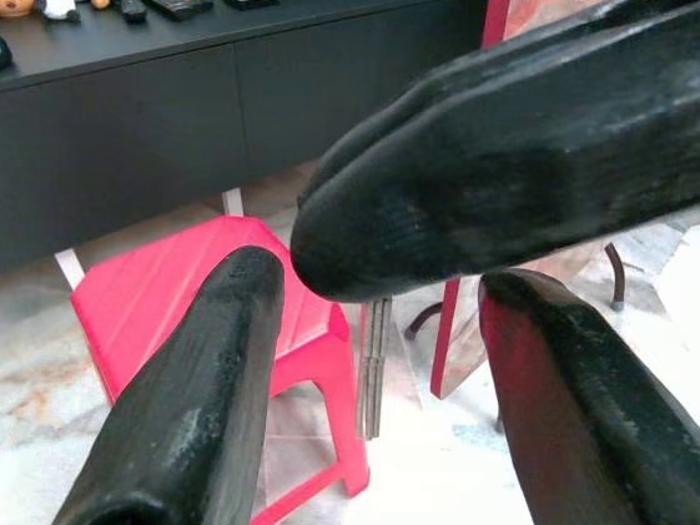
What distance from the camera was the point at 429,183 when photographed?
0.064m

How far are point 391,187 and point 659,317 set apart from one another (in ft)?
4.491

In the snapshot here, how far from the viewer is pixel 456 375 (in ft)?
2.461

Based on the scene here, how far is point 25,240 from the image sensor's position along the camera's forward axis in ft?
3.057

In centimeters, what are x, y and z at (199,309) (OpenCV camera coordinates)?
(-2.2, 0.7, 7.3)

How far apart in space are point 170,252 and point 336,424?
0.330 m

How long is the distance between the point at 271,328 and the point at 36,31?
109.6cm

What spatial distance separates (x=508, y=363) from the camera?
0.289 ft

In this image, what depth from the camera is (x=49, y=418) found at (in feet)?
3.215

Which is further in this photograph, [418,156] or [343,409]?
[343,409]

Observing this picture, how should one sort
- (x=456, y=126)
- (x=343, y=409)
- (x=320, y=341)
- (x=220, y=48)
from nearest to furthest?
1. (x=456, y=126)
2. (x=320, y=341)
3. (x=343, y=409)
4. (x=220, y=48)

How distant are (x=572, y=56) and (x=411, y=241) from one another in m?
0.030

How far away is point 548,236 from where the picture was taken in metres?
0.064

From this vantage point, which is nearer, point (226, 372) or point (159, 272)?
point (226, 372)

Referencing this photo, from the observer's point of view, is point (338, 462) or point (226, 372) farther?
point (338, 462)

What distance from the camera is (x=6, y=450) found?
933 millimetres

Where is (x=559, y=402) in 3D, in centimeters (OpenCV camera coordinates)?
(2.8, 1.8, 6.7)

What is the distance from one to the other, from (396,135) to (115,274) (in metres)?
0.654

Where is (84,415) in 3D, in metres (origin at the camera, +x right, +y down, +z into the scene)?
(-0.520, 0.300, 0.986)

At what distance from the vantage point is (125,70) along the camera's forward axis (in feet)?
2.840

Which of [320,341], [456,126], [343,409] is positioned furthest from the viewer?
[343,409]

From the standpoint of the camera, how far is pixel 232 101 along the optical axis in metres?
1.021

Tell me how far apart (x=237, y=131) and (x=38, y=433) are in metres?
0.710
